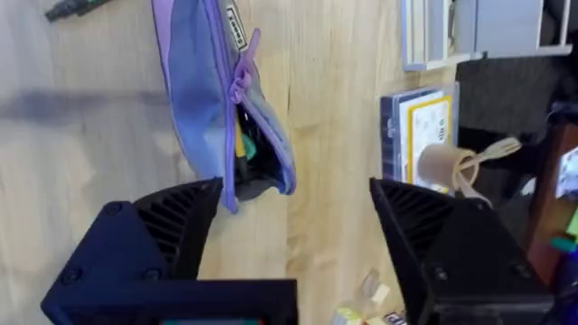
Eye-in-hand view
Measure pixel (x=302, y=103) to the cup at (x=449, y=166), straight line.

22.0cm

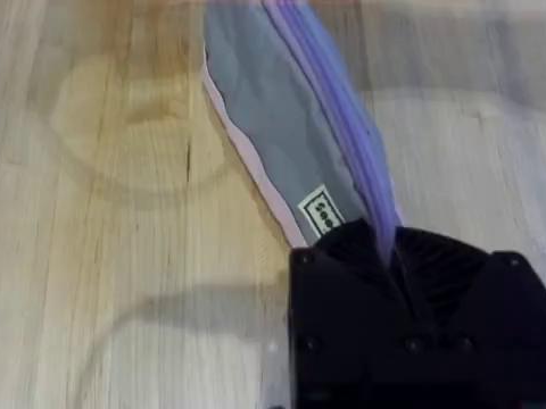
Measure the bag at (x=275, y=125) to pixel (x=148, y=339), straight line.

15.5cm

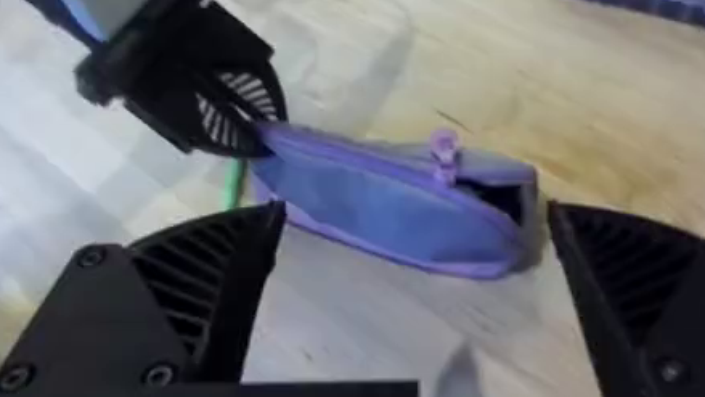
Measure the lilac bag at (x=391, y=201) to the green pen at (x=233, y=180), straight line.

18.2cm

